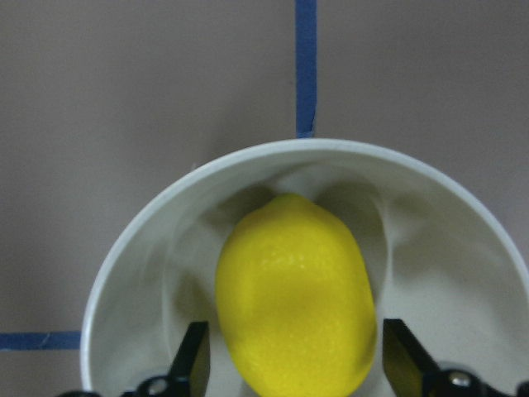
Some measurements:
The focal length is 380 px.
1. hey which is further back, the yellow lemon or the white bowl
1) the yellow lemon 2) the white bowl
2
